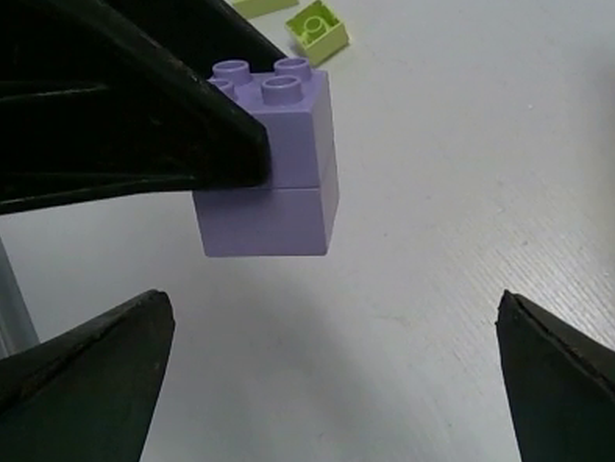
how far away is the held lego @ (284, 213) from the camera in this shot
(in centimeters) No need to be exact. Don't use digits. Fifteen centimetres
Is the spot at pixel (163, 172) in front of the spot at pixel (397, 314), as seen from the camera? Yes
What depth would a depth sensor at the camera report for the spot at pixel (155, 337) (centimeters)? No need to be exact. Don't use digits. Fourteen centimetres
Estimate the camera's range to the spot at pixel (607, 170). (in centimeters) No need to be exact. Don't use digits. Thirty-four centimetres
